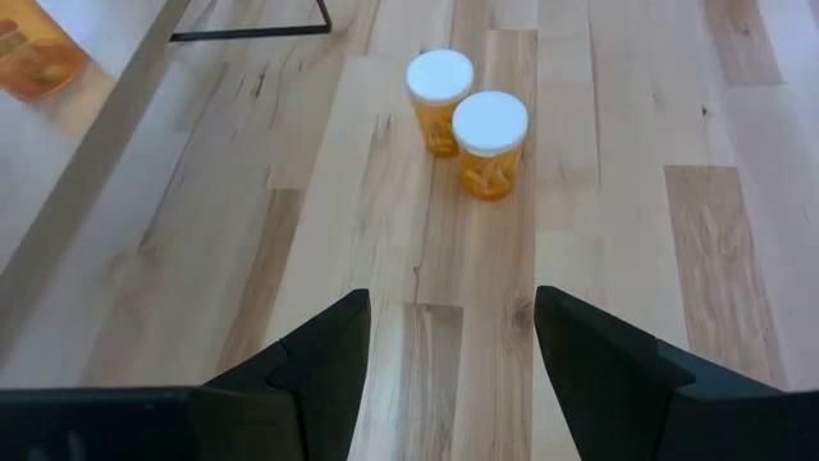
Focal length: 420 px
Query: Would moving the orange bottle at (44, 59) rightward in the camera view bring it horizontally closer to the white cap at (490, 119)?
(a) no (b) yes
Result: b
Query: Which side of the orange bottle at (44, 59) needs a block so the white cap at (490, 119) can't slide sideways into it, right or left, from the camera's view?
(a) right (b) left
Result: a
